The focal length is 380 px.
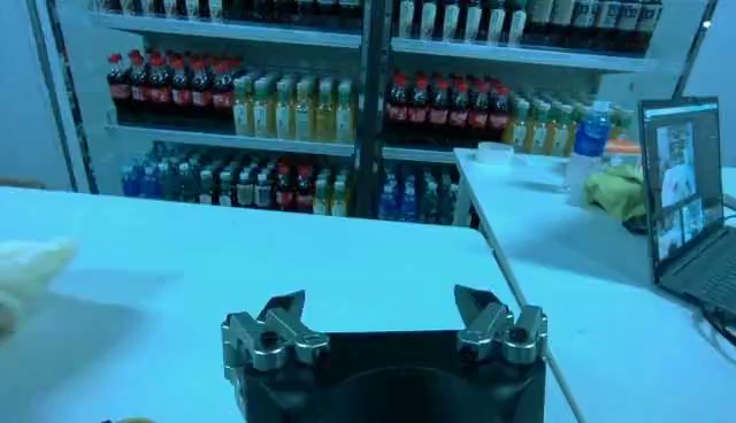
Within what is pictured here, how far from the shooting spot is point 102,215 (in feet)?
1.817

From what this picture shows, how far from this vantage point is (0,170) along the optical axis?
211.6 cm
